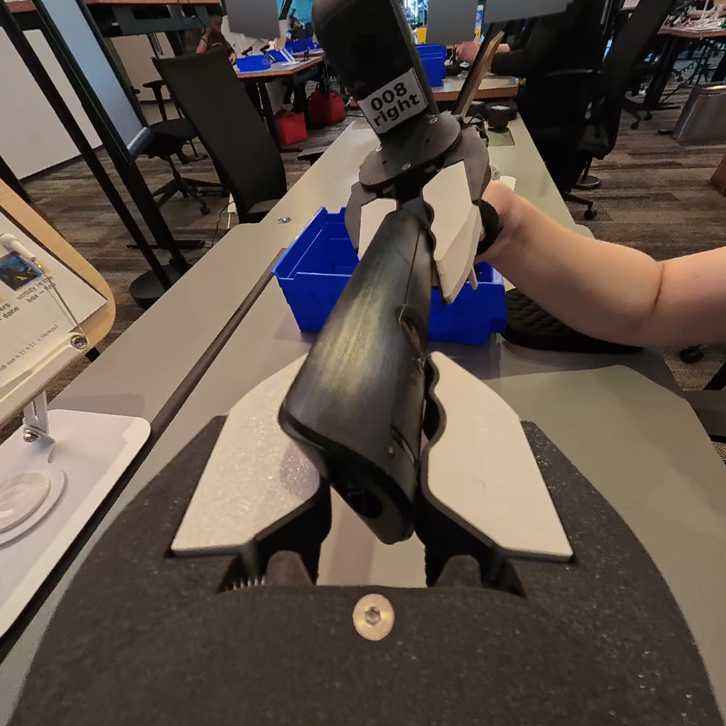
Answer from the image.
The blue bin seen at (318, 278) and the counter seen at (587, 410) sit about 13.6in from each other.
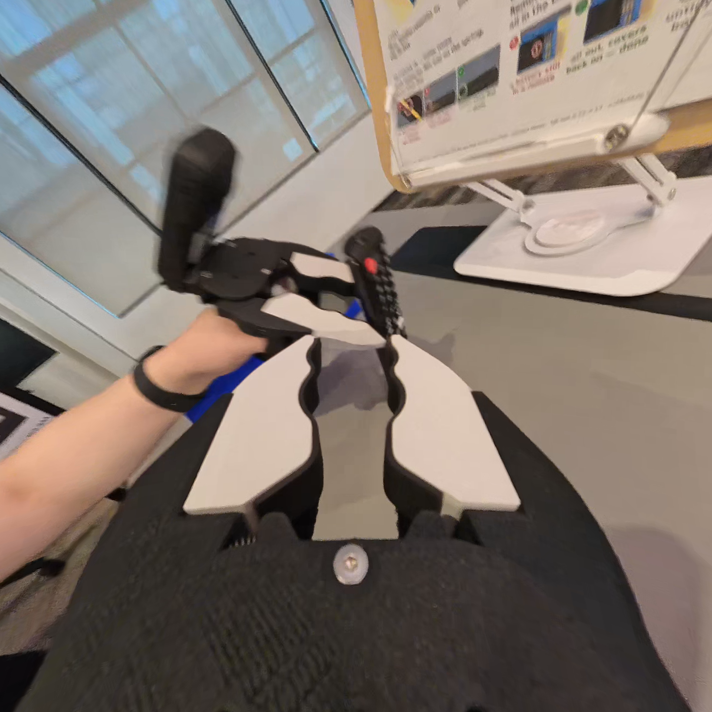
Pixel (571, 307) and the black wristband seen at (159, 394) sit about 15.4in from each other.
